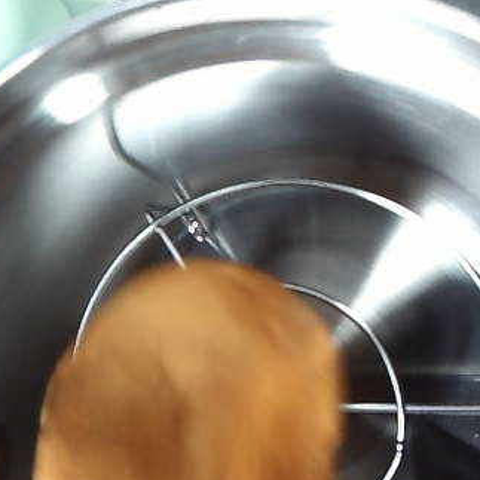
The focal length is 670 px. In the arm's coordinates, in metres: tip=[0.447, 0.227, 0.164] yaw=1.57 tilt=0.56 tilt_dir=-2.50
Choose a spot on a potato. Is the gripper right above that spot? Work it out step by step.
Potato: at (183, 455)
Going straight down, the gripper lands at: (213, 442)
Gap right in the image ≈ 0.000 m
Gap up in the image ≈ 0.000 m
Image right, in the arm's axes = (cos(yaw), sin(yaw)) = (cos(1.57), sin(1.57)) = (0.001, 1.000)
Image up, in the arm's axes = (-sin(yaw), cos(yaw)) = (-1.000, 0.001)
Move = gap right * image right + gap up * image up = 0.000 * (0.001, 1.000) + 0.000 * (-1.000, 0.001) = (0.000, 0.000) m
Goal = tip + move = (0.447, 0.227) + (0.000, 0.000) = (0.447, 0.227) m
Length of the move = sqrt(0.000^2 + 0.000^2) = 0.000 m
Lined up (within 0.02 m)? 0.000 < 0.02, so yes
